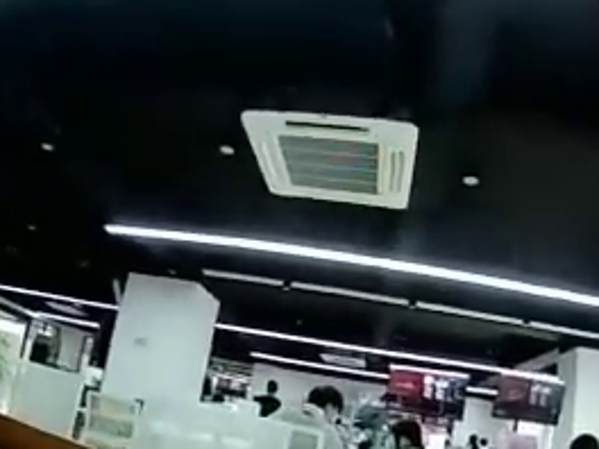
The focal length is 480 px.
Using depth, how far is pixel (232,94) from pixel (581,282)?
=> 3.43 metres
Which one is more distant from the lens: pixel (232,121) or pixel (581,282)?
=> Pixel (581,282)
Can you tell how far pixel (171,48) is from the camera?
=> 2.42 metres
So how far away from us is pixel (5,114) in this picture?
=> 3.04 metres
Depth check: is pixel (411,198) in front of pixel (232,94) from the camera's point of view? Return a boolean.
=> False
Could you tell me how far apart pixel (232,121) and pixel (5,114) really are?
=> 1.79 metres
